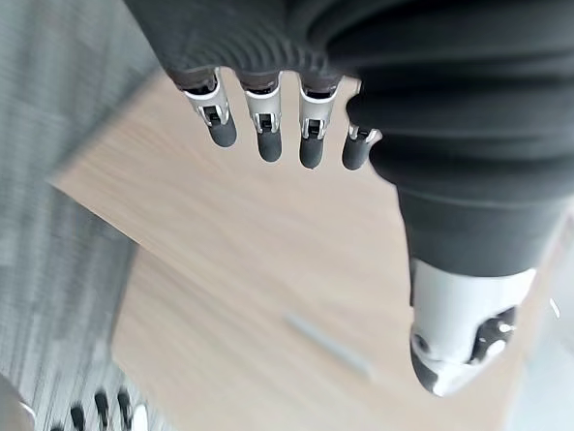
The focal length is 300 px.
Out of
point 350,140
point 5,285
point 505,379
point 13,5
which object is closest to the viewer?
point 350,140

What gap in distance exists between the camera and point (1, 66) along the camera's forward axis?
0.528 m

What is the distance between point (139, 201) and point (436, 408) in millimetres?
660

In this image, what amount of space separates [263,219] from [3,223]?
504 mm

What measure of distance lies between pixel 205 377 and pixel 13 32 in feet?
2.462

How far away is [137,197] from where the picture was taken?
65.1 centimetres

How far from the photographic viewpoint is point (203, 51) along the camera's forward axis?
0.094 m

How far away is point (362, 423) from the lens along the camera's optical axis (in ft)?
1.614

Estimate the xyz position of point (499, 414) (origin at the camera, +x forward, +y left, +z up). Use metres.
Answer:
(0.406, -0.301, -0.281)

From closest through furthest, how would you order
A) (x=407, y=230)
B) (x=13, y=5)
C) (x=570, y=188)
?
1. (x=570, y=188)
2. (x=407, y=230)
3. (x=13, y=5)

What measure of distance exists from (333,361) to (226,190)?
0.402 meters

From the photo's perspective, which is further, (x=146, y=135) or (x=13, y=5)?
(x=146, y=135)

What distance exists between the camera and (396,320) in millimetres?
483

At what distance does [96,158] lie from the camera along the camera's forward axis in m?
0.680

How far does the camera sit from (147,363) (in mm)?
786

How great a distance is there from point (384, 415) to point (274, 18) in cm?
57.4

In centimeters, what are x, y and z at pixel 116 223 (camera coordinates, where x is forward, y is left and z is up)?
(63.3, 35.4, -1.7)

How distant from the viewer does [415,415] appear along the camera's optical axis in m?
0.453

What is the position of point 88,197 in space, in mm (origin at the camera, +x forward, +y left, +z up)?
(651, 420, 38)

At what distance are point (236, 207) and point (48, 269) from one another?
458mm

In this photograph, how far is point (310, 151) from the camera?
189 millimetres

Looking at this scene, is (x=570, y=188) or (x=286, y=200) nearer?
(x=570, y=188)
